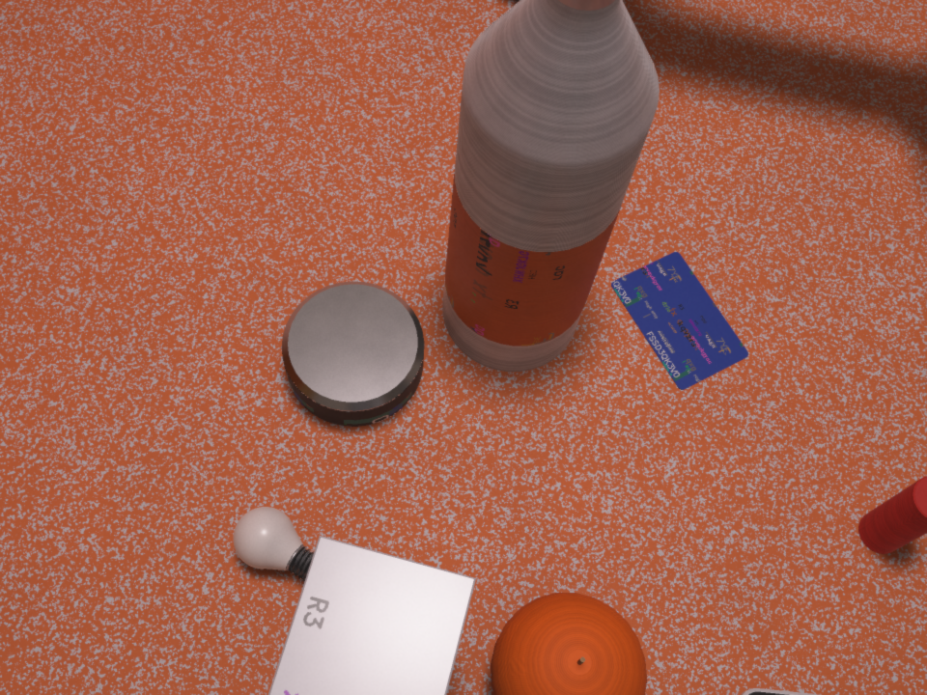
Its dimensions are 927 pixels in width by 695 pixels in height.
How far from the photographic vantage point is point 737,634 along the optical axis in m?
0.61

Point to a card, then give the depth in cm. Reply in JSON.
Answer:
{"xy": [679, 320], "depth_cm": 69.0}

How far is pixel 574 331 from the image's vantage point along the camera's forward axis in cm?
66.9

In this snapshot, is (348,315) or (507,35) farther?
(348,315)

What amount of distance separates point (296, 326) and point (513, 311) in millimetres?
135

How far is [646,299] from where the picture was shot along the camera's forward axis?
69.5 cm

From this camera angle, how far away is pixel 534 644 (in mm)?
534

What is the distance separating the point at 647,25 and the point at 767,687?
0.47m

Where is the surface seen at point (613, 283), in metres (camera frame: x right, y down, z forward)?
(0.098, -0.042, 0.698)

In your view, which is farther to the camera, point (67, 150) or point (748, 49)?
point (748, 49)

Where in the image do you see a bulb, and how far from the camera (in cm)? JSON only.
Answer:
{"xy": [270, 542], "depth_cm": 58.5}

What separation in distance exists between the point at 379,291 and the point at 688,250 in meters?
0.21

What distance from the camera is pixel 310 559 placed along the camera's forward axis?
59.3 centimetres

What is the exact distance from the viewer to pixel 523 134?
1.484ft

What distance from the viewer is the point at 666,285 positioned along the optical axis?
0.70 metres

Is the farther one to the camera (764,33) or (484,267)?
(764,33)

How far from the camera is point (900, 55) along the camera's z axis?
79.1 cm

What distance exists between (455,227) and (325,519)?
191mm

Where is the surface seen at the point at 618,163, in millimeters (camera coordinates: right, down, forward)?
(69, -81, 471)
